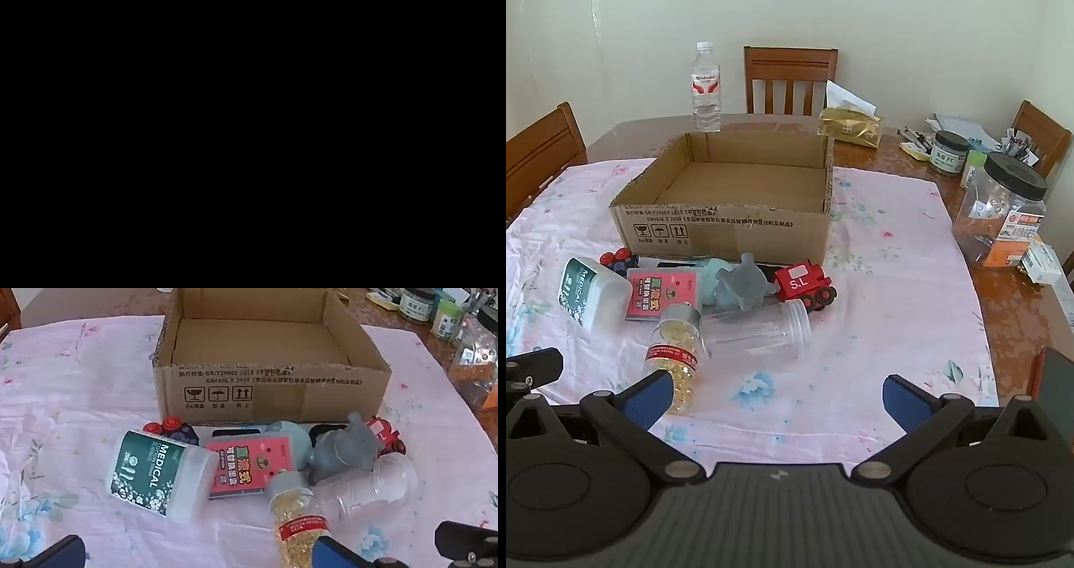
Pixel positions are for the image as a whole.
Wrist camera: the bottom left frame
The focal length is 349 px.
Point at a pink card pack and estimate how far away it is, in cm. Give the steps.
Pixel: (243, 465)
Endpoints: (246, 436), (251, 493)
Apparent size = sqrt((251 - 246)^2 + (493 - 436)^2) = 57 px
Actual size ≈ 5.2 cm
Depth = focal length * actual size / apparent size = 349 * 5.2 / 57 = 31.8 cm
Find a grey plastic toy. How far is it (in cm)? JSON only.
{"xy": [343, 449], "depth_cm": 27.6}
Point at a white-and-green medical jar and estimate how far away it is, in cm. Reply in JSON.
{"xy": [157, 477], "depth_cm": 27.4}
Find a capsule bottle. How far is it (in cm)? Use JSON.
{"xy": [299, 530], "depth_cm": 24.3}
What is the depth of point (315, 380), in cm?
33.1
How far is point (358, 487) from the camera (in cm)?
28.2
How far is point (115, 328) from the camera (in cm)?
53.2
